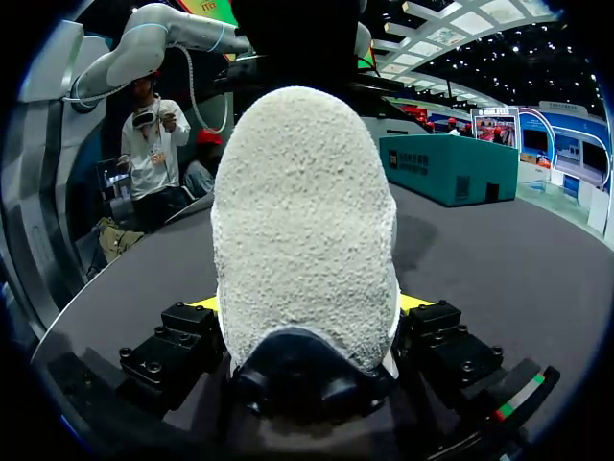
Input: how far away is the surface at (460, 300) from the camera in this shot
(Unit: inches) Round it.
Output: 5 inches
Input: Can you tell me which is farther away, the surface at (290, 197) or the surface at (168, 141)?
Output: the surface at (168, 141)
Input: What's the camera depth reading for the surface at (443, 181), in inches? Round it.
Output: 13 inches
